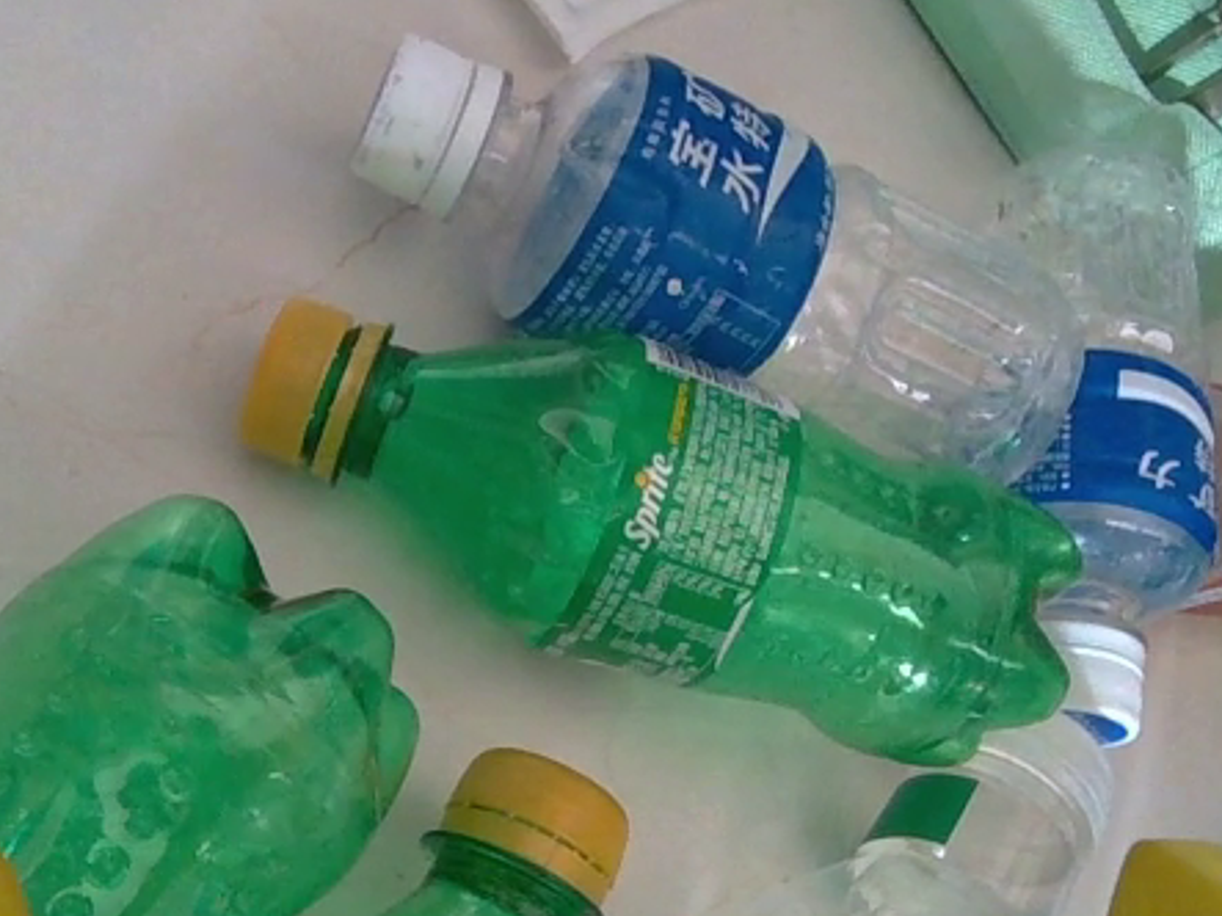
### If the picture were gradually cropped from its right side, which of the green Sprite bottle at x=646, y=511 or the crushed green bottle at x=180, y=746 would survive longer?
The crushed green bottle.

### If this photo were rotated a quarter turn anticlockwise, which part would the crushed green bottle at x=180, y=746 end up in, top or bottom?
Bottom.

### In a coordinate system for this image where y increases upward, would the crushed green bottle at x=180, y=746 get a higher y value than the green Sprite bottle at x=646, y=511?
No.

